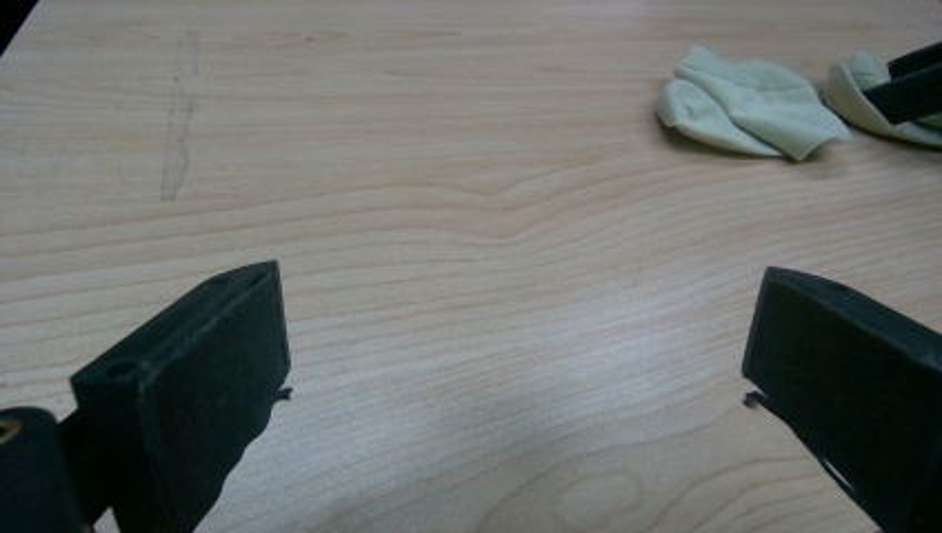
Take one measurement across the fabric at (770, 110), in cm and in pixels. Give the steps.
Physical size ≈ 9.3 cm
Opposite edges: (667, 87), (845, 127)
Size in pixels = √((845 - 667)² + (127 - 87)²) = 182 px
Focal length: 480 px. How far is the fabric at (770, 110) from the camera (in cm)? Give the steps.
Distance from the camera = focal length · physical size / size in pixels = 480 · 9.3 / 182 = 24.5 cm
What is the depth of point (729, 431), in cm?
13.7
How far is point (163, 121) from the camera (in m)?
0.211
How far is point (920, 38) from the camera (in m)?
0.416
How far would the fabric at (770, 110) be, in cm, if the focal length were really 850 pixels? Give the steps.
Distance from the camera = focal length · physical size / size in pixels = 850 · 9.3 / 182 = 43.4 cm
